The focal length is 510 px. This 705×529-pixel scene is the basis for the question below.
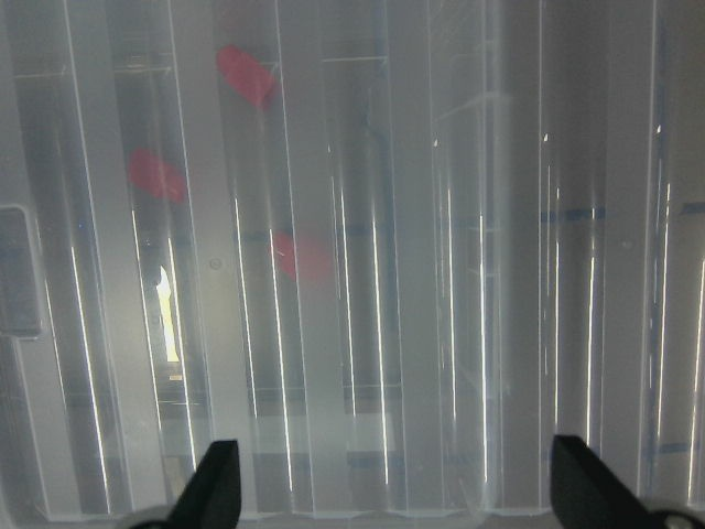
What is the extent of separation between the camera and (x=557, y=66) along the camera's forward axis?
1.491 feet

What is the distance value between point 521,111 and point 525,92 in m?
0.018

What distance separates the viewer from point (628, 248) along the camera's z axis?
0.479 metres

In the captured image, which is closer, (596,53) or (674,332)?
(596,53)

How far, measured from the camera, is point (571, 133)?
46.4 centimetres

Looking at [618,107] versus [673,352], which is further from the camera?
[673,352]

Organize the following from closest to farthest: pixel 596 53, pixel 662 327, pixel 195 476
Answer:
1. pixel 195 476
2. pixel 596 53
3. pixel 662 327

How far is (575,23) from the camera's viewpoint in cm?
44.8

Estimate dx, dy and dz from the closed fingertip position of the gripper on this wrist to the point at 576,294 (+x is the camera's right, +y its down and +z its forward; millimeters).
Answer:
(197, -28, 327)

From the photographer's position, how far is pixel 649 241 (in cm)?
47.7

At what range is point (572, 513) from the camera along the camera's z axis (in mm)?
132

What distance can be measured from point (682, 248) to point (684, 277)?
28mm

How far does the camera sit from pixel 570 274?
484 mm

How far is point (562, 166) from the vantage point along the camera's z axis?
1.537 feet

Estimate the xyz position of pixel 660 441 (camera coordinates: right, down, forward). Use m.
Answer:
(0.302, 0.181, 0.507)

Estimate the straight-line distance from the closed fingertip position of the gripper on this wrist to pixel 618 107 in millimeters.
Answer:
423

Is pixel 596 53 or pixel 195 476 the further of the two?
pixel 596 53

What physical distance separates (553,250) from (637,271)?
0.082 metres

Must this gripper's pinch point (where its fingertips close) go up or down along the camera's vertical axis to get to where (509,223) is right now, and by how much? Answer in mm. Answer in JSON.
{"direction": "up", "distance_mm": 96}

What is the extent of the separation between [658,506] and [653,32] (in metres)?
0.460

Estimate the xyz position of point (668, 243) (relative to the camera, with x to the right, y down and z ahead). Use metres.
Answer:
(0.290, -0.017, 0.477)

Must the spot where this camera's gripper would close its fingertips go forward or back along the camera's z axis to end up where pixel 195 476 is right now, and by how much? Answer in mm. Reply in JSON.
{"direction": "back", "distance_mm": 38}

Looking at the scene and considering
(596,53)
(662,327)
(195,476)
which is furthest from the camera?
(662,327)

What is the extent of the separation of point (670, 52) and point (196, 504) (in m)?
0.519

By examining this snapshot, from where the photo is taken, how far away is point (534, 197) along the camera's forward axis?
473 mm

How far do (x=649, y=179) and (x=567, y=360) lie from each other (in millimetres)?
187

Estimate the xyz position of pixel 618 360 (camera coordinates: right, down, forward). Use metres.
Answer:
(0.253, 0.097, 0.496)
